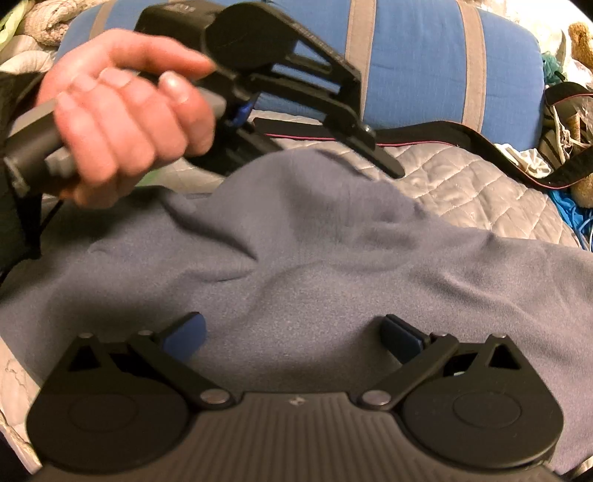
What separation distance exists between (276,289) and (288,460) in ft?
0.32

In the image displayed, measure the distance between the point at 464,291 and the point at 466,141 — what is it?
37.8 cm

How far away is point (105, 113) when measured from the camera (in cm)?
7.9

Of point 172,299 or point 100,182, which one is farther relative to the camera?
point 172,299

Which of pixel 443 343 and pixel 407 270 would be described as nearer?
pixel 443 343

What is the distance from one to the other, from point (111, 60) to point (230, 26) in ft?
0.21

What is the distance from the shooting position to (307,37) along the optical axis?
0.345ft

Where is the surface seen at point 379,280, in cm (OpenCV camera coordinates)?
(4.6, 1.6, 14.3)

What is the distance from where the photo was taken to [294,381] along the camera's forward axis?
0.354 ft

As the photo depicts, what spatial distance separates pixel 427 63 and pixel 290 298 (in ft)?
1.55

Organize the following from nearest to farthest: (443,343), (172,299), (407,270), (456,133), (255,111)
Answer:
1. (443,343)
2. (172,299)
3. (407,270)
4. (456,133)
5. (255,111)

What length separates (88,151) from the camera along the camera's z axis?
3.06 inches

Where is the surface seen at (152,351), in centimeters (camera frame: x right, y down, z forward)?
(-4.4, 3.1, 7.2)

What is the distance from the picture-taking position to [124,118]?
0.09 meters

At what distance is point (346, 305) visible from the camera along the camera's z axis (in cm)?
13.3

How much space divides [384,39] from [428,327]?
47.0 centimetres

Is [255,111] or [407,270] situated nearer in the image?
[407,270]

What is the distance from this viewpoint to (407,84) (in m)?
0.38

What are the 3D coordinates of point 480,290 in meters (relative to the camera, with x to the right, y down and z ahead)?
(0.109, 0.023, 0.134)

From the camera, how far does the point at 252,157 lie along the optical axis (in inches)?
7.02

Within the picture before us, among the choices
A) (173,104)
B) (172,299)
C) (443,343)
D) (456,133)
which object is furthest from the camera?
(456,133)

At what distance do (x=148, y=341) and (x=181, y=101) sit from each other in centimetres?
9.8

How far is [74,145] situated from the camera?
74 millimetres
